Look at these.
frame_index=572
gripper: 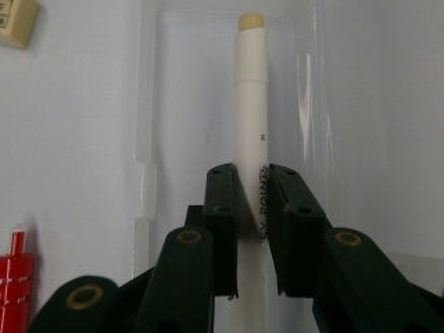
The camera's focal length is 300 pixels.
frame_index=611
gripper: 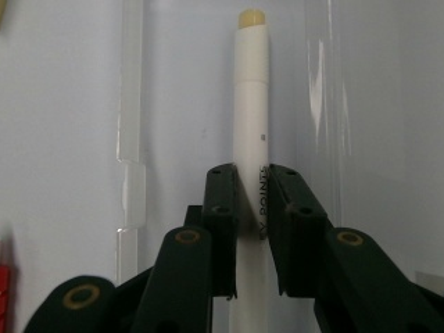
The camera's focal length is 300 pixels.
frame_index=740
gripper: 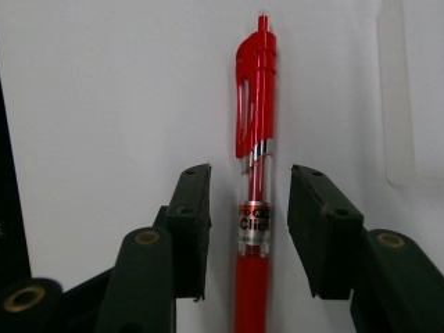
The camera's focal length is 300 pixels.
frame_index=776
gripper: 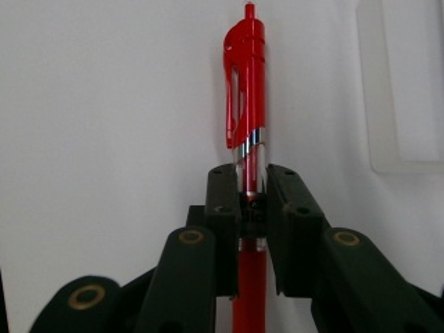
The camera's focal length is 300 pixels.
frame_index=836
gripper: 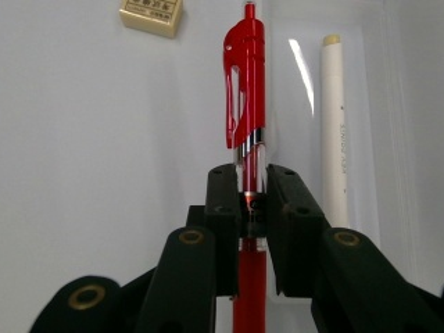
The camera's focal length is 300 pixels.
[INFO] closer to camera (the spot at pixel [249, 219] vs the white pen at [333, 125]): the spot at pixel [249, 219]
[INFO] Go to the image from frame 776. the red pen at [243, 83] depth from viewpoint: 9.0 centimeters
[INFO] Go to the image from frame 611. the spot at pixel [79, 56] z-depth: 11.7 centimeters
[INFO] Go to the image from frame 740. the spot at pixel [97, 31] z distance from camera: 13.2 centimeters
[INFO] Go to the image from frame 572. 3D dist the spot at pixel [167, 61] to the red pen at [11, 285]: 10.9 centimeters
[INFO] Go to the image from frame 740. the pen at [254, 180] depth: 11.1 centimeters
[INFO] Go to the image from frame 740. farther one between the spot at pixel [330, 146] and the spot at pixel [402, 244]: the spot at pixel [330, 146]
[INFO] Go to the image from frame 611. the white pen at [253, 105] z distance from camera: 8.7 centimeters
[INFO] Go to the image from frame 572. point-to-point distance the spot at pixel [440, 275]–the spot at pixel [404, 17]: 12.4 centimeters
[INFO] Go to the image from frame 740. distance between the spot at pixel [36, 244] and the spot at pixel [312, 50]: 13.8 centimeters
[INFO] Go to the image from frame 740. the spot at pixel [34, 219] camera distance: 12.2 centimeters
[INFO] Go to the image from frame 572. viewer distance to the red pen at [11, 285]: 11.2 centimeters
